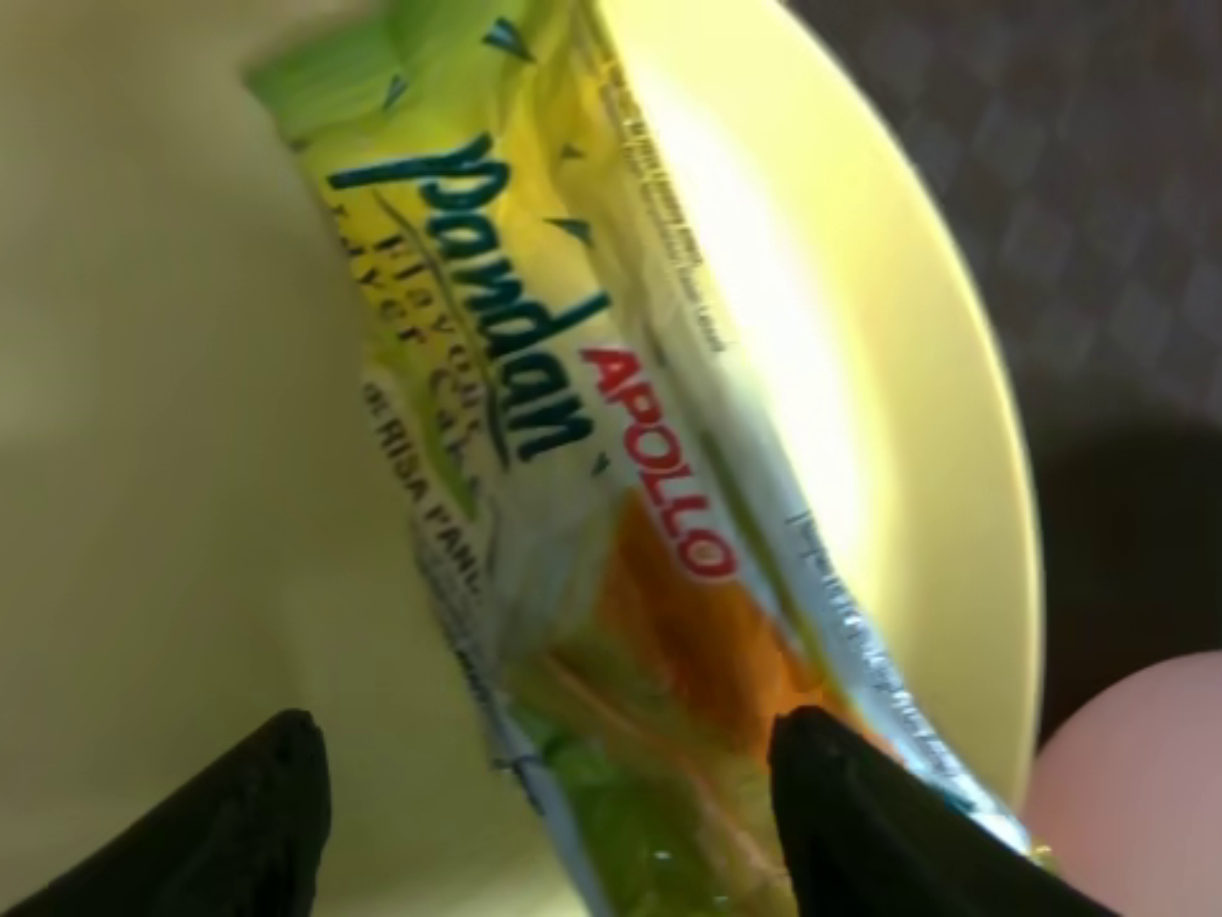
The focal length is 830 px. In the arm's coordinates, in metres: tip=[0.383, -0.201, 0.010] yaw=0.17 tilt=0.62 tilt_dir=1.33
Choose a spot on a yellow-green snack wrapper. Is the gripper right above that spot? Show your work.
Yellow-green snack wrapper: at (653, 622)
Going straight down, the gripper lands at: (534, 752)
Offset right in the picture ~ 0.014 m
Offset up in the picture ~ 0.014 m
Picture right, in the arm's axes = (cos(yaw), sin(yaw)) = (cos(0.17), sin(0.17)) = (0.986, 0.169)
Picture up, in the arm's axes = (-sin(yaw), cos(yaw)) = (-0.169, 0.986)
Move = offset right * picture right + offset up * picture up = 0.014 * (0.986, 0.169) + 0.014 * (-0.169, 0.986) = (0.011, 0.016) m
New position = tip + move = (0.383, -0.201) + (0.011, 0.016) = (0.394, -0.185) m
Length of the move = sqrt(0.011**2 + 0.016**2) = 0.019 m
Lined up (within 0.02 m)? 0.019 < 0.02, so yes
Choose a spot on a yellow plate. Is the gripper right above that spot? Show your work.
Yellow plate: at (64, 551)
Going straight down, the gripper lands at: (534, 752)
Offset right in the picture ~ -0.054 m
Offset up in the picture ~ 0.022 m
Picture right, in the arm's axes = (cos(yaw), sin(yaw)) = (cos(0.17), sin(0.17)) = (0.986, 0.169)
Picture up, in the arm's axes = (-sin(yaw), cos(yaw)) = (-0.169, 0.986)
Move = offset right * picture right + offset up * picture up = -0.054 * (0.986, 0.169) + 0.022 * (-0.169, 0.986) = (-0.057, 0.013) m
New position = tip + move = (0.383, -0.201) + (-0.057, 0.013) = (0.326, -0.188) m
Length of the move = sqrt((-0.057)**2 + 0.013**2) = 0.058 m
Lined up (within 0.02 m)? 0.058 >= 0.02, so no
